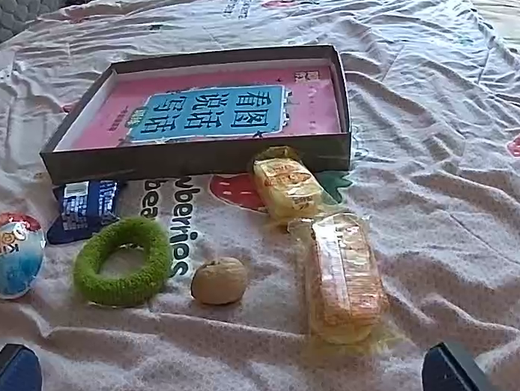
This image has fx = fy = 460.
To get the small brown nut at (x=220, y=283) sliding away from the blue snack packet at (x=91, y=201), which side of it do I hit, right or left, camera view? Left
To check whether a tray fits between them, you run a ruler from the small brown nut at (x=220, y=283) toward the blue snack packet at (x=91, y=201). Which way in the picture does it point, left or right? Left
